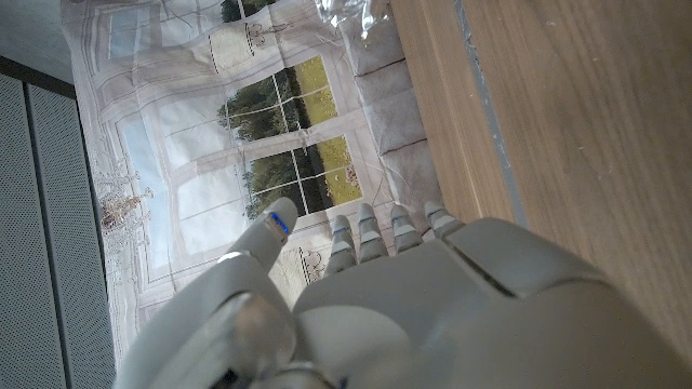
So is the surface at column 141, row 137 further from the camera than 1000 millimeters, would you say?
No
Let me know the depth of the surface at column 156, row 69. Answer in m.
0.613 meters
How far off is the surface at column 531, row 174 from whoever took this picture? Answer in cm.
22.4 centimeters
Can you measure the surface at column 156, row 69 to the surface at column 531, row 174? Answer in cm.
80.8 centimeters
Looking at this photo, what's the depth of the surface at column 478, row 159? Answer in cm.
32.0 centimeters
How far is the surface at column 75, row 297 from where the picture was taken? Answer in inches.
39.9 inches
